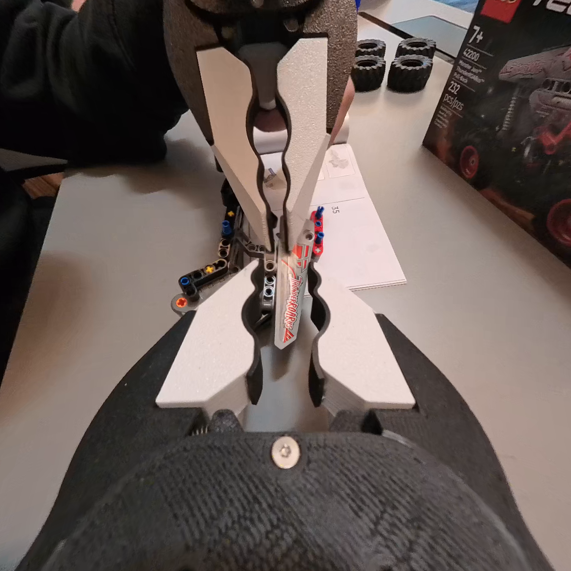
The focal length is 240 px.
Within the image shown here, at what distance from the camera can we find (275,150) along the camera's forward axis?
0.928ft

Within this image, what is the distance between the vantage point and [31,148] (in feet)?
0.950

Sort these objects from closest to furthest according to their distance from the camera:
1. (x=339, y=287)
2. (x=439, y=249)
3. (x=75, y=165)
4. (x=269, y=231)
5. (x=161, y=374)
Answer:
1. (x=161, y=374)
2. (x=339, y=287)
3. (x=269, y=231)
4. (x=439, y=249)
5. (x=75, y=165)

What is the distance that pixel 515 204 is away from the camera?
0.203 m

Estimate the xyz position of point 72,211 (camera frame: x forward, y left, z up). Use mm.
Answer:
(265, 236, 83)

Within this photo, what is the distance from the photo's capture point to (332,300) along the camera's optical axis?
100 millimetres

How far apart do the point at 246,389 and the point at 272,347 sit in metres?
0.099

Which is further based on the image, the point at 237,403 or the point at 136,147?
the point at 136,147

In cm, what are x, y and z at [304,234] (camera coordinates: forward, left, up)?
(15.8, -1.3, 3.3)

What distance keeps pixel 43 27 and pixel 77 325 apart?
0.929ft

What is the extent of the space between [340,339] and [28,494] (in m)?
0.202

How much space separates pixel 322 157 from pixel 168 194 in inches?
8.08

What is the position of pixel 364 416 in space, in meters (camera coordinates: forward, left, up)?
(0.064, -0.021, -0.035)

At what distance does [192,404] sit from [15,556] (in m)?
0.170

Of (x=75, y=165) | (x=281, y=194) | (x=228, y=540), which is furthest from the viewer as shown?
(x=75, y=165)

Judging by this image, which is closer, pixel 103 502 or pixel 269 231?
pixel 103 502

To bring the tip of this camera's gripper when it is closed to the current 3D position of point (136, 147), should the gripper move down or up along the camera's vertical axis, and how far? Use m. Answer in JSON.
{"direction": "up", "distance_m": 0.146}

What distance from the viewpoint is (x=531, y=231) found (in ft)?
0.649

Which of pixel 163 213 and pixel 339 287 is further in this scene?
pixel 163 213

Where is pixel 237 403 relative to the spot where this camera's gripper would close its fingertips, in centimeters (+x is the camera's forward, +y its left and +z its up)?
(-8.2, 1.4, -4.9)

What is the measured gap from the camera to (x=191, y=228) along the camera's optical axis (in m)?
0.236

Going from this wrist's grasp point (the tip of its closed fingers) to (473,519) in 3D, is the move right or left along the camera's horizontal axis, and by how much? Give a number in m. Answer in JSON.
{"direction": "right", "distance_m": 0.032}

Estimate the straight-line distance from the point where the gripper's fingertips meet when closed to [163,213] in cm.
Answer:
17.3

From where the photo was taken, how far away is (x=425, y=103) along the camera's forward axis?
1.051ft

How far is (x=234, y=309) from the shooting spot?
9.4cm

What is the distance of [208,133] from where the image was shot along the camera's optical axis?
125mm

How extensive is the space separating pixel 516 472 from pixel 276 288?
15.9 centimetres
